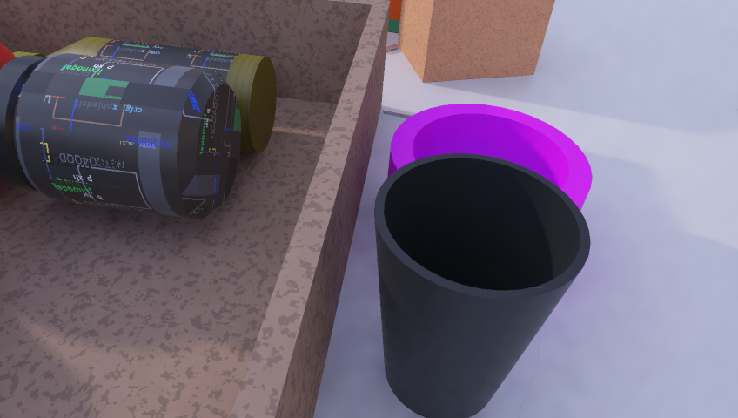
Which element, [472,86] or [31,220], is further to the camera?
[472,86]

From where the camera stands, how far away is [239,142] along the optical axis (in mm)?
284

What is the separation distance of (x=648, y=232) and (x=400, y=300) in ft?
0.65

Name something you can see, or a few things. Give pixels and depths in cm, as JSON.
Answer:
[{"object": "cup", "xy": [474, 246], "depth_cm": 20.7}]

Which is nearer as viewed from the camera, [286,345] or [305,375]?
[286,345]

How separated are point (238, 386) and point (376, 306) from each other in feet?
0.23

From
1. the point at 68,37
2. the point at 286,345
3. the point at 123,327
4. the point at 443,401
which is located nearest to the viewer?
the point at 286,345

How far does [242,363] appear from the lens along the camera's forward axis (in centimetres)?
21.4

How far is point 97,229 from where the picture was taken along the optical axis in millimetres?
266

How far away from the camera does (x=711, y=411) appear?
0.21 metres

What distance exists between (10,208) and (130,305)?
0.330 ft

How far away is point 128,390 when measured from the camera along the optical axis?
20.2 cm

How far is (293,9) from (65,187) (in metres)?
0.17

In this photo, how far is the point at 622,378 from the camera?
222mm

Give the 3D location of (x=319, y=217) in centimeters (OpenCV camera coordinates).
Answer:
(-1.6, 0.3, 17.6)

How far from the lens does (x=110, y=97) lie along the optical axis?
225 mm

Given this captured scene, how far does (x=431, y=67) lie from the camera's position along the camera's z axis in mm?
403

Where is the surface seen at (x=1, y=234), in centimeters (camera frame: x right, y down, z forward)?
(-18.2, 1.3, 26.0)
